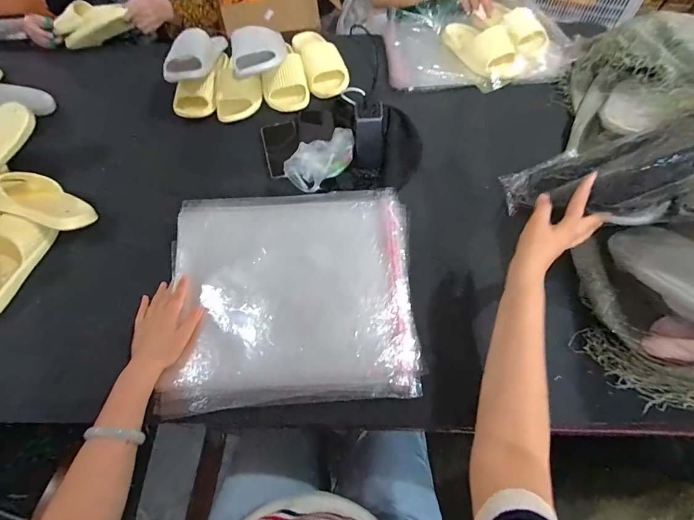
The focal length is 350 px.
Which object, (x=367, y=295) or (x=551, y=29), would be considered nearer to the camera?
(x=367, y=295)

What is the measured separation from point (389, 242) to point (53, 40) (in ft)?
3.969

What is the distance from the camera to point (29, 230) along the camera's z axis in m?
0.657

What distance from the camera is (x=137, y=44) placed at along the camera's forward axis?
1146 mm

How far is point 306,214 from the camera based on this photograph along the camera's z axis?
0.618 meters

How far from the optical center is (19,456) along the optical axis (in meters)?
0.803

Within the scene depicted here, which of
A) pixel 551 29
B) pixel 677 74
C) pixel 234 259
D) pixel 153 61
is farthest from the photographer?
pixel 153 61

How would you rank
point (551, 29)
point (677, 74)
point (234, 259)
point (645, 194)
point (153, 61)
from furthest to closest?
point (153, 61), point (551, 29), point (677, 74), point (234, 259), point (645, 194)

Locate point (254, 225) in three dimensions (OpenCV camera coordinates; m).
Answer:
(-0.159, -0.059, 0.612)

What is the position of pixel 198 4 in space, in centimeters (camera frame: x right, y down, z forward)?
(-46.9, -80.7, 111.6)

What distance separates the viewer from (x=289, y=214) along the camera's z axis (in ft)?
2.025

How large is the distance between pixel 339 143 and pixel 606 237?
19.31 inches

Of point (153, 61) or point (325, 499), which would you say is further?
point (153, 61)

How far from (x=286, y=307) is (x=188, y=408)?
0.197m

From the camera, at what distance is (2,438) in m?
0.791

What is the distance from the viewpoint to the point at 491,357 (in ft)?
1.458

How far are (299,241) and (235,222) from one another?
121 millimetres

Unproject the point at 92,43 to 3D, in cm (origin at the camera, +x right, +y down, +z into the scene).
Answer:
(-76.8, -65.4, 106.9)

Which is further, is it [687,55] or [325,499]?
[687,55]

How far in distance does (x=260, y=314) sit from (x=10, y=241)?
50.8 cm

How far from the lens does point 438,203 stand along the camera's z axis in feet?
2.438

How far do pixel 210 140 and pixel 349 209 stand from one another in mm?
425

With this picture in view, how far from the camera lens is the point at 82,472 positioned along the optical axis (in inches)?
16.31
